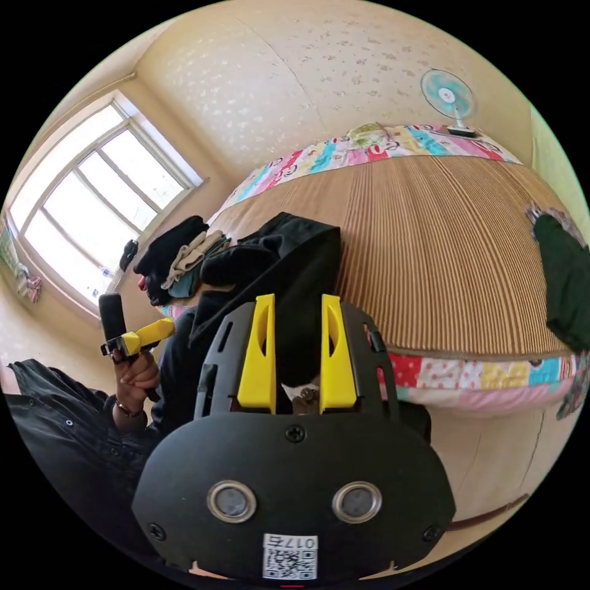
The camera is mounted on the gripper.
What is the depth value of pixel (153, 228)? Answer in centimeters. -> It's about 123.8 cm away.
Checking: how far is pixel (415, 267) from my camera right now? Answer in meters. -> 0.280 m or so.
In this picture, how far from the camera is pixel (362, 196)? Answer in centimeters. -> Its depth is about 46.8 cm.
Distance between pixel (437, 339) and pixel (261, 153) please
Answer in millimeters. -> They're about 1931 mm apart.
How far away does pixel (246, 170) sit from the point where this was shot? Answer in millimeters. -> Its depth is about 1524 mm.
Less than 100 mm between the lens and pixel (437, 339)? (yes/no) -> no
